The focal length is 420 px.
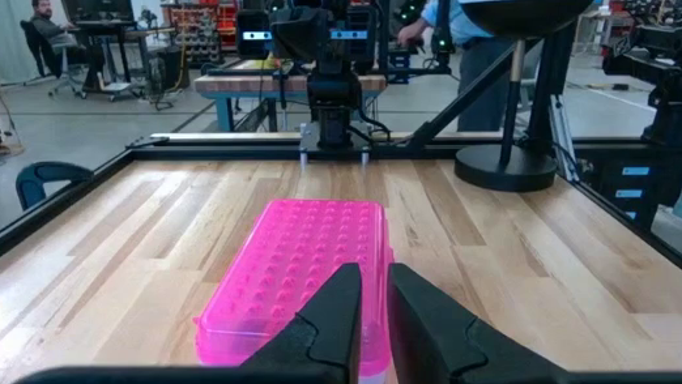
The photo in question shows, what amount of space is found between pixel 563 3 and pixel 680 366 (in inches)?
17.37

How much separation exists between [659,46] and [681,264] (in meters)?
0.656

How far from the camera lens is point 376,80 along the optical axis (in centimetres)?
100.5

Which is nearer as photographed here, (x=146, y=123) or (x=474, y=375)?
(x=474, y=375)

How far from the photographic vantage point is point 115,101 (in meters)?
5.055

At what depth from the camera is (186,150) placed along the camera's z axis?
779 millimetres

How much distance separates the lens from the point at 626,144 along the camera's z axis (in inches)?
31.18

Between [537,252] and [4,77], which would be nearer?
[537,252]

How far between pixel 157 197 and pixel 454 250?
0.420m

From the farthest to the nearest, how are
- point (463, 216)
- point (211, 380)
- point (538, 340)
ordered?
1. point (463, 216)
2. point (538, 340)
3. point (211, 380)

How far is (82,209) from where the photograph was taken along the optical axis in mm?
573

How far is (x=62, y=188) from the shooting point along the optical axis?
1.964 feet

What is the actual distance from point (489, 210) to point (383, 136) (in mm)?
311

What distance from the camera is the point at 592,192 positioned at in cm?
60.7

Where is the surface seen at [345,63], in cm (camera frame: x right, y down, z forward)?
(0.7, -20.9, 69.9)

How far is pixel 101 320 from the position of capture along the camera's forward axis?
36.2cm

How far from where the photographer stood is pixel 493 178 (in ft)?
2.084

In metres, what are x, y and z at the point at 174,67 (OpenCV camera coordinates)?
(-1.868, -1.394, 4.789)

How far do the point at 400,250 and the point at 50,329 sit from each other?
1.113 ft

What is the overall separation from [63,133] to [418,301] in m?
4.560

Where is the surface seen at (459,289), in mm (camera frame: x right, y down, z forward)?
(113, 93, 400)

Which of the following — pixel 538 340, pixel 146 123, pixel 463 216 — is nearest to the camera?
pixel 538 340

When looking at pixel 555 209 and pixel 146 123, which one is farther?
pixel 146 123
